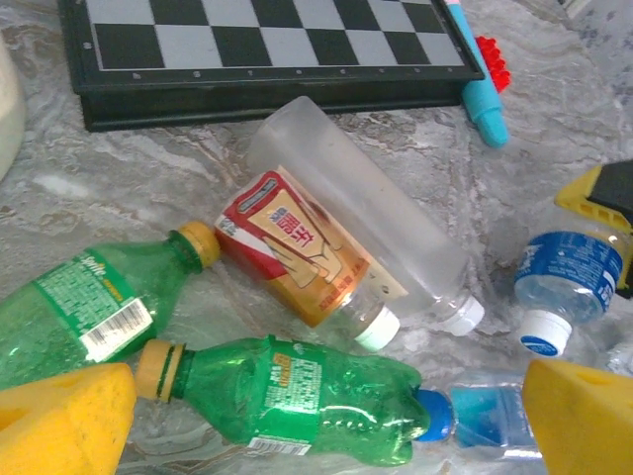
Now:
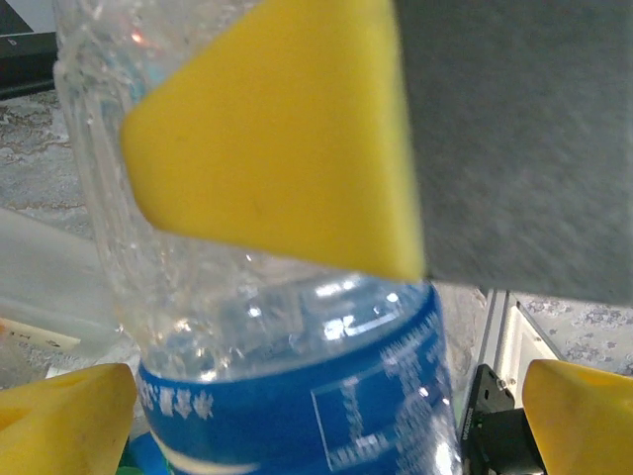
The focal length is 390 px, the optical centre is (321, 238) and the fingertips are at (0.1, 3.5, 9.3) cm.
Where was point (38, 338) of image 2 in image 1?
[378, 281]
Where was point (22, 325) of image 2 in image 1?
[378, 265]
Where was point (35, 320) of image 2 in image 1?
[388, 265]
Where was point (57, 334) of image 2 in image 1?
[396, 283]
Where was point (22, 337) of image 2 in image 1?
[370, 275]
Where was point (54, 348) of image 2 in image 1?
[382, 294]
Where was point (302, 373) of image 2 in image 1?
out of view
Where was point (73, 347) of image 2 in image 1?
[396, 298]
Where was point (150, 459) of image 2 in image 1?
[434, 409]
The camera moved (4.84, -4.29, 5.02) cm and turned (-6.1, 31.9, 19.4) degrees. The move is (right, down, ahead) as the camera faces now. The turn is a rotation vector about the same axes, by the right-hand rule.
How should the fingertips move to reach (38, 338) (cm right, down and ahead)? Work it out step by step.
Same point in image 1: (378, 281)
Lens distortion: small
With the camera's turn undone = (378, 281) rotated by (6.1, -31.9, -19.4) degrees = (160, 257)
Disparity in x = 160 - 38 = 122 px
Pixels from centre = 160 - 321 = -161 px
Depth = (focal length * move right - pixels from centre * move ahead) / disparity = (390 * 4.84 - (-161) * 5.02) / 122 = (1887.6 - (-808.22)) / 122 = 2695.82 / 122 = 22.1 cm
Right of the camera ≈ -16.3 cm
Down from the camera ≈ 5.8 cm
Offset = (right, down, depth) - fingertips = (-16.3, 5.8, 22.1) - (0.1, 3.5, 9.3) = (-16.4, 2.3, 12.8) cm
Would the fingertips close on that exact spot? no
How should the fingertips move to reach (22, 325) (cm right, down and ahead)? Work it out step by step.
Same point in image 1: (378, 265)
Lens distortion: small
With the camera's turn undone = (378, 265) rotated by (6.1, -31.9, -19.4) degrees = (154, 241)
Disparity in x = 154 - 22 = 132 px
Pixels from centre = 154 - 321 = -167 px
Depth = (focal length * move right - pixels from centre * move ahead) / disparity = (390 * 4.84 - (-167) * 5.02) / 132 = (1887.6 - (-838.34)) / 132 = 2725.94 / 132 = 20.7 cm
Right of the camera ≈ -16.1 cm
Down from the camera ≈ 4.7 cm
Offset = (right, down, depth) - fingertips = (-16.1, 4.7, 20.7) - (0.1, 3.5, 9.3) = (-16.2, 1.2, 11.4) cm
Would the fingertips close on that exact spot? no
